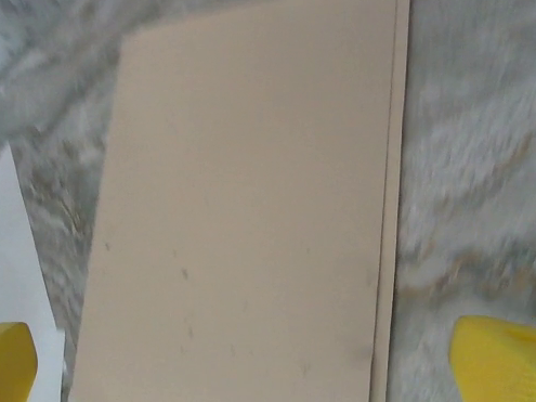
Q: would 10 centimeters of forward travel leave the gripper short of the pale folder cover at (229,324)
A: yep
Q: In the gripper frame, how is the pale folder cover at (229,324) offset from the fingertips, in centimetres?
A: 0.7 to the left, 12.9 down, 13.7 forward
